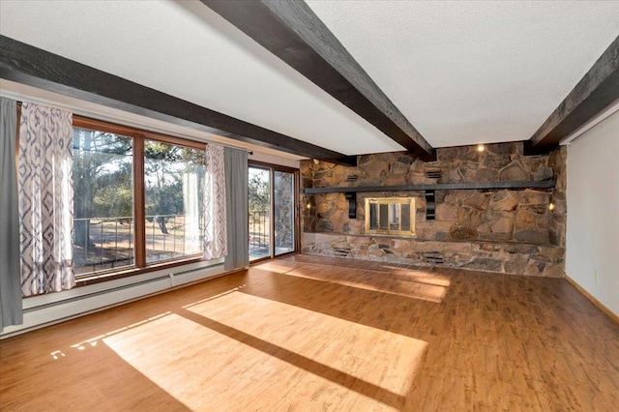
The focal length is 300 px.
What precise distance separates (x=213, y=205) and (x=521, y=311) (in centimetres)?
449

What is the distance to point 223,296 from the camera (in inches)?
162

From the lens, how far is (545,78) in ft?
8.20

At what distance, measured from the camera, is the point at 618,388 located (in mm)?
2057

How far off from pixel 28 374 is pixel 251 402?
1.80 metres

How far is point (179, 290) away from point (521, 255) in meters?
5.64

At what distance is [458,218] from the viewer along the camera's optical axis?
604 centimetres

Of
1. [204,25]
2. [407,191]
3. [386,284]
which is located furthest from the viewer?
[407,191]

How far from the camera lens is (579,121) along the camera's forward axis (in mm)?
3137

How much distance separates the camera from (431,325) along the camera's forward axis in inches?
122

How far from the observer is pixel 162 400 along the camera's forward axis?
1971mm

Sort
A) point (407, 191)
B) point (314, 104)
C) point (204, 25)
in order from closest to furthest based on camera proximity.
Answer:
point (204, 25)
point (314, 104)
point (407, 191)

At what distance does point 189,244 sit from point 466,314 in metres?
4.09

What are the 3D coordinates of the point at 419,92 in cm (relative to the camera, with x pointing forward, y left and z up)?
(282, -104, 107)

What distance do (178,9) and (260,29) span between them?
20.3 inches

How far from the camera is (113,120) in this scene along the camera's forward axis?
3.70 metres

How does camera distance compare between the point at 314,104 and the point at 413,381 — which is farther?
the point at 314,104

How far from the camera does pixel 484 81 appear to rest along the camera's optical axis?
2.57 m

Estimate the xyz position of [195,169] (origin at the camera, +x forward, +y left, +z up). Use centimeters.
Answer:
(495, 188, 60)

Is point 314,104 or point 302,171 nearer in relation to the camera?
point 314,104

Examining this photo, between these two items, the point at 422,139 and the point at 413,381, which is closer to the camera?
the point at 413,381

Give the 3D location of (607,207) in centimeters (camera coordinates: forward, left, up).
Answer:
(346, -345, -2)

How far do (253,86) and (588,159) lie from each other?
4422mm
